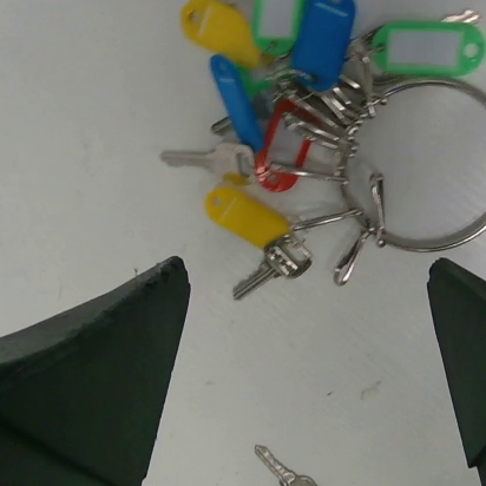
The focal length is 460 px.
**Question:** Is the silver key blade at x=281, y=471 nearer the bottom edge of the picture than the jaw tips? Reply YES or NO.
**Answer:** YES.

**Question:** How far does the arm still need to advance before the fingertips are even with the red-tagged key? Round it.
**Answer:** Approx. 9 centimetres.

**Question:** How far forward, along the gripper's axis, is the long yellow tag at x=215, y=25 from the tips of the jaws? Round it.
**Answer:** Approx. 12 centimetres.

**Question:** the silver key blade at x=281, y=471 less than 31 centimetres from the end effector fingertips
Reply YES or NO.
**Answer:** YES.

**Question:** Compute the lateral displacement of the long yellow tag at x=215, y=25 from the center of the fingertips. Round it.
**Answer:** Left 4 centimetres.

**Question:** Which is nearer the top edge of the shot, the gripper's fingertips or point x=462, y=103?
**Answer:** Point x=462, y=103.

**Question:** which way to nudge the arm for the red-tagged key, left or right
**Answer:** Left.

